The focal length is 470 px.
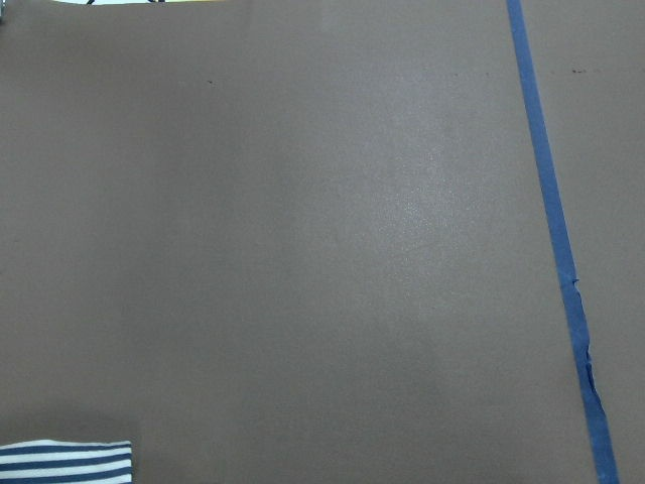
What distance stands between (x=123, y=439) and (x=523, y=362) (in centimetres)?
21.0

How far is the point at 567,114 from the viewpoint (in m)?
0.301

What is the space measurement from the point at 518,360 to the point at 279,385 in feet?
0.414

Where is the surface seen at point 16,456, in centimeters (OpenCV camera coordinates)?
(-15.4, 10.8, 23.3)

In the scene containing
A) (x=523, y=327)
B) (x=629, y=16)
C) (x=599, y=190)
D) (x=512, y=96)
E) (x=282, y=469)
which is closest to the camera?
(x=282, y=469)

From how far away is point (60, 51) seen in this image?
33.7 cm

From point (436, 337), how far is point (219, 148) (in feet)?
0.582

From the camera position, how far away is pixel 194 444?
235 mm

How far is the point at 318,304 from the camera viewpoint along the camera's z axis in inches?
10.26

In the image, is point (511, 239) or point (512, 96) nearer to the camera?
point (511, 239)

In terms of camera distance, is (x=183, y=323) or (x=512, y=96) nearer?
(x=183, y=323)

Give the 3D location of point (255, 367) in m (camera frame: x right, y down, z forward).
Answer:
(-0.036, 0.068, 0.249)

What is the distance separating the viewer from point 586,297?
0.256 meters

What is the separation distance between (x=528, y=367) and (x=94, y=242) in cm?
25.5

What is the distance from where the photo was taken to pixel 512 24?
33.1cm

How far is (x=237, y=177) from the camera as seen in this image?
29.3 centimetres

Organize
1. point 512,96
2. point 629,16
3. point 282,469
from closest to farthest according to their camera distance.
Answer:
1. point 282,469
2. point 512,96
3. point 629,16

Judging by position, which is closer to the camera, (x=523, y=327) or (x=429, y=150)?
(x=523, y=327)

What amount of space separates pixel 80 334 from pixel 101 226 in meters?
0.065

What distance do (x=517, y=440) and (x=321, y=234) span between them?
5.84 inches

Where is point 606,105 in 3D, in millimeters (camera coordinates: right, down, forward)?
(184, -88, 303)

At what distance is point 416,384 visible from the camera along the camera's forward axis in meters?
0.242

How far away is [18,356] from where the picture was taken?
255 millimetres
